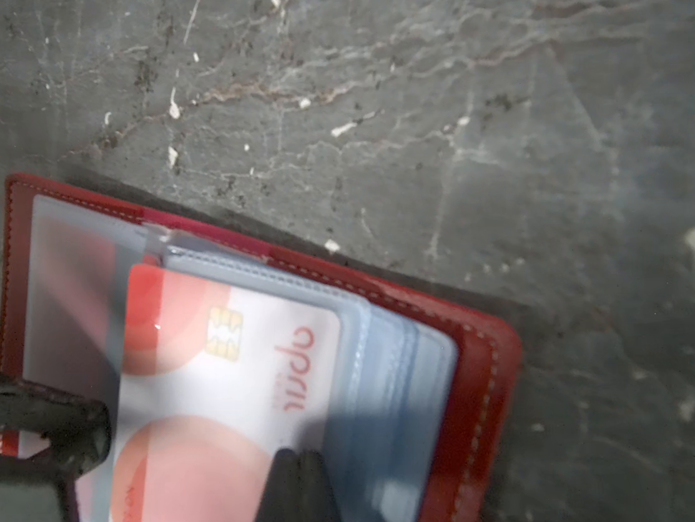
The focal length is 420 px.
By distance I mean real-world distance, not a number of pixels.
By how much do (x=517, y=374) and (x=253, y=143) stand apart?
0.08 metres

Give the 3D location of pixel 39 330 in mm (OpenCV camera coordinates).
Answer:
(-101, 21, 128)

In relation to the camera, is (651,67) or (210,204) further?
(210,204)

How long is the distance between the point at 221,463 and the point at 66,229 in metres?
0.08

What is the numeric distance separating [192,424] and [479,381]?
68 mm

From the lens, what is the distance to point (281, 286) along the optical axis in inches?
3.72

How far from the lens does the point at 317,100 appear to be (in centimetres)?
9.8

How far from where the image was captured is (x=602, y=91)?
79 millimetres

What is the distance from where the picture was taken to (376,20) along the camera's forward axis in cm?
9.1

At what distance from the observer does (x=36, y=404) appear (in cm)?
10.8

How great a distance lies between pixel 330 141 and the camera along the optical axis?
98mm

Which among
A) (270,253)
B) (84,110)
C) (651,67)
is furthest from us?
(84,110)

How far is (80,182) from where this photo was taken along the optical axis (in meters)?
0.13

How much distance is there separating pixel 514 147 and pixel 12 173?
17.0cm

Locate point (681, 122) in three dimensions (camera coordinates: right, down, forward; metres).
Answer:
(0.055, -0.022, 0.076)

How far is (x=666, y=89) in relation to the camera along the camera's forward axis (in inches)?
2.99

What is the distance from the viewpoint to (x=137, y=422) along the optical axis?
0.11 metres

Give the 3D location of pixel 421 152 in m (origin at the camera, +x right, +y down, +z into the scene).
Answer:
(0.015, -0.022, 0.091)

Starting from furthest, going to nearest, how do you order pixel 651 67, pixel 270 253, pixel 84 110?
pixel 84 110 → pixel 270 253 → pixel 651 67

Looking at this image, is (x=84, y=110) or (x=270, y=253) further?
(x=84, y=110)

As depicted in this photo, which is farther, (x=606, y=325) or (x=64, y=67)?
(x=64, y=67)

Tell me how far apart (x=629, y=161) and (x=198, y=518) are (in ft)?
0.39
